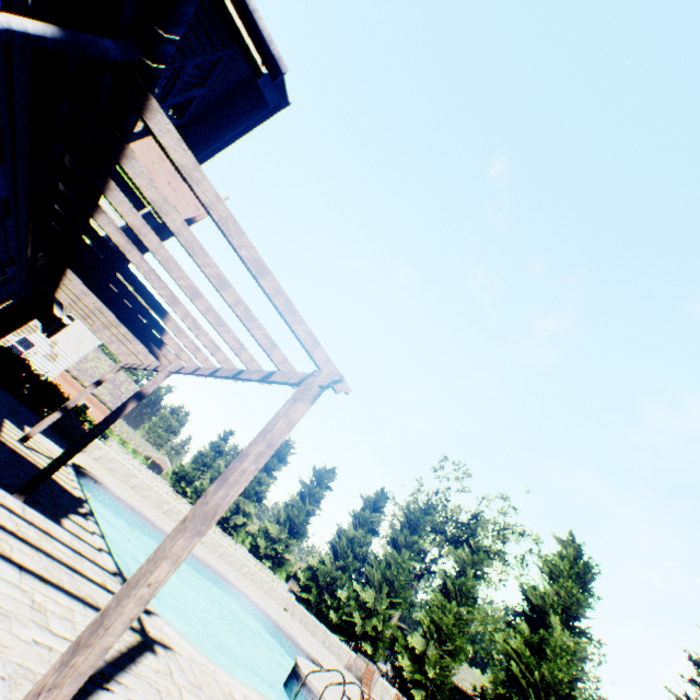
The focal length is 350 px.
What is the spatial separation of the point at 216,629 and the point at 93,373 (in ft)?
122

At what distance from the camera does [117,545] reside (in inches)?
580

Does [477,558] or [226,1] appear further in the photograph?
[477,558]

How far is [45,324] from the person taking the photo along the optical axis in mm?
15898

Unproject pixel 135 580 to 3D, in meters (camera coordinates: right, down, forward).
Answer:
(-1.47, 1.58, 2.40)

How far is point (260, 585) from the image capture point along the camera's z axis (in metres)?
24.6

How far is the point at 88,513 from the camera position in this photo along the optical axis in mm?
7613

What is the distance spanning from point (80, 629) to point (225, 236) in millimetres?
4202

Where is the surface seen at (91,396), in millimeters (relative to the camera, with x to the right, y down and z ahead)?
(-30509, 5483, 41281)

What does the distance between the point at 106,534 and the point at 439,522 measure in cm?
3145

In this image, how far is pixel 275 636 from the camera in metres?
16.6

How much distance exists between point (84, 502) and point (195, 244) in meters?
8.20

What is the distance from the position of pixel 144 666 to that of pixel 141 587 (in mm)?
2559

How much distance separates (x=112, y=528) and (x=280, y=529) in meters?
20.7

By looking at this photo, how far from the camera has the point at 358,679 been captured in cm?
2002

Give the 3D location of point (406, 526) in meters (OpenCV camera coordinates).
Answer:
(4.52, 14.19, 28.11)

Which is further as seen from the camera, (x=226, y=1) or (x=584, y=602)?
(x=584, y=602)

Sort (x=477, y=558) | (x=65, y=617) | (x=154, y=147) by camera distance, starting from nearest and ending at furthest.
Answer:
(x=65, y=617) → (x=154, y=147) → (x=477, y=558)

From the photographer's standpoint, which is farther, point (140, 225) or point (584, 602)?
point (584, 602)

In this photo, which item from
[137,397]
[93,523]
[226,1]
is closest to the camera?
[226,1]

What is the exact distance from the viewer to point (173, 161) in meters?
2.59

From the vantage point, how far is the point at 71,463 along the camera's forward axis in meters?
11.9

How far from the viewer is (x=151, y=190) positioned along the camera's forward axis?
10.5 feet
